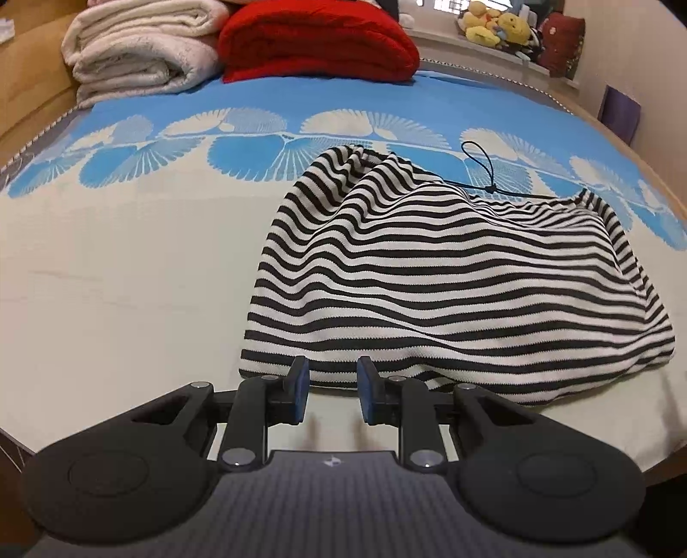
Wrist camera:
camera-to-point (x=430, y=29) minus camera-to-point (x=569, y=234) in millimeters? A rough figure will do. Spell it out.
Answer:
Eight hundred thirty-one millimetres.
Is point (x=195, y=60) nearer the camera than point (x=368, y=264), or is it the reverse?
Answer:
Point (x=368, y=264).
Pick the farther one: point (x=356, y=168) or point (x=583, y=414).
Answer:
Point (x=356, y=168).
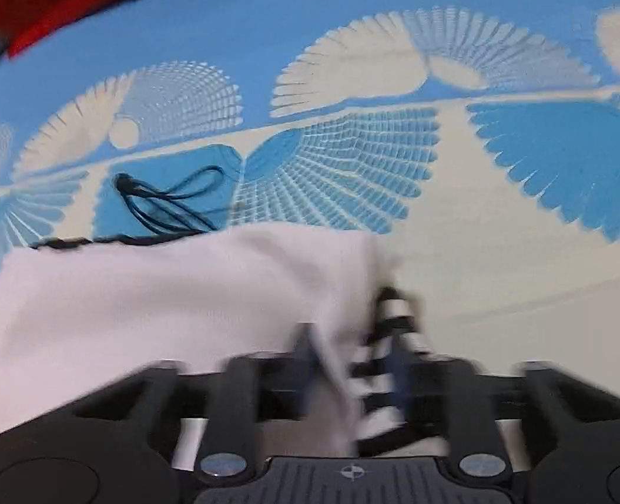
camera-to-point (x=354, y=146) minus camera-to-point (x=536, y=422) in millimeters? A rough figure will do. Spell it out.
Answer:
Two hundred thirty millimetres.
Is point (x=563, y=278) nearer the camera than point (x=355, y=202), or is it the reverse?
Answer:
Point (x=563, y=278).
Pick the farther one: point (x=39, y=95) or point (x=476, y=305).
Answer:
Point (x=39, y=95).
